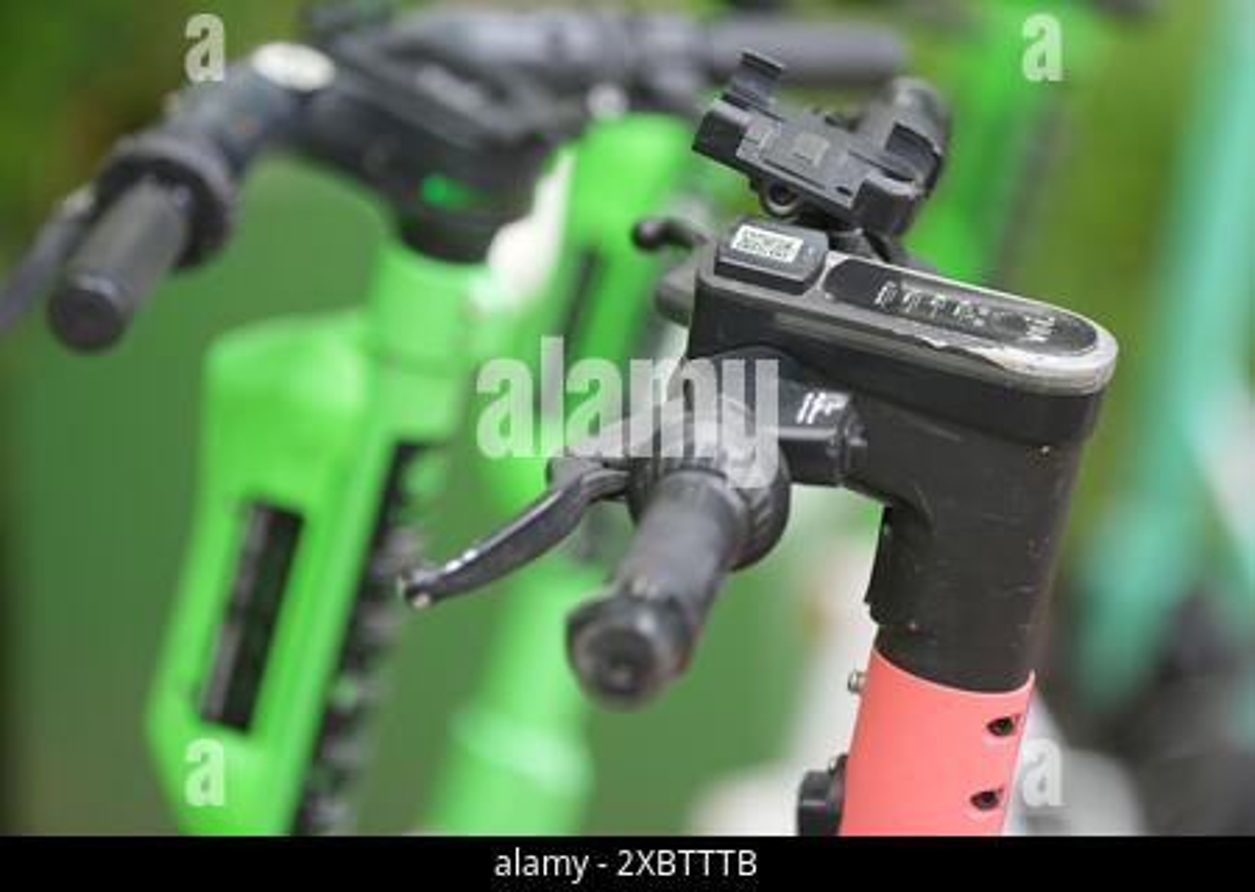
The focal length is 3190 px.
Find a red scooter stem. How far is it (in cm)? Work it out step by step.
Location: (930, 756)
Opposite edges: (846, 790), (1024, 720)
Size in pixels = √((1024 − 846)² + (790 − 720)²) = 191 px
Physical size ≈ 8.0 cm
Distance = focal length × physical size / size in pixels = 3190 × 8.0 / 191 = 133.6 cm
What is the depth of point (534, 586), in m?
2.018
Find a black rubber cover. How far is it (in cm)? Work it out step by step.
Location: (121, 266)
Opposite edges: (65, 341), (174, 188)
Size in pixels = √((174 − 65)² + (341 − 188)²) = 188 px
Physical size ≈ 8.2 cm
Distance = focal length × physical size / size in pixels = 3190 × 8.2 / 188 = 139.1 cm
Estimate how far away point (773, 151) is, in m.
1.266
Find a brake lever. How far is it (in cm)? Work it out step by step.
Location: (520, 533)
Opposite edges: (411, 606), (626, 466)
Size in pixels = √((626 − 411)² + (606 − 466)²) = 257 px
Physical size ≈ 9.5 cm
Distance = focal length × physical size / size in pixels = 3190 × 9.5 / 257 = 117.9 cm
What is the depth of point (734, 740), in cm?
258.0
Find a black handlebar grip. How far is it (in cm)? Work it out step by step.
Location: (659, 589)
Opposite edges: (598, 698), (720, 478)
Size in pixels = √((720 − 598)² + (698 − 478)²) = 252 px
Physical size ≈ 8.7 cm
Distance = focal length × physical size / size in pixels = 3190 × 8.7 / 252 = 110.1 cm
